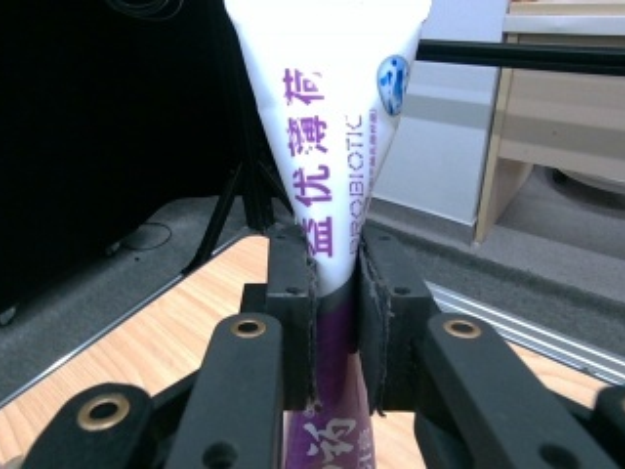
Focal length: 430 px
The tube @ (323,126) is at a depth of 81 millimetres.
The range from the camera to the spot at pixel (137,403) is 57 millimetres.
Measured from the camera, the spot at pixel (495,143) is 1277 millimetres away.
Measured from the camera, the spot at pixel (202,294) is 498 millimetres away.
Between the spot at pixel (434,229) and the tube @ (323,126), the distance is 1533 millimetres.
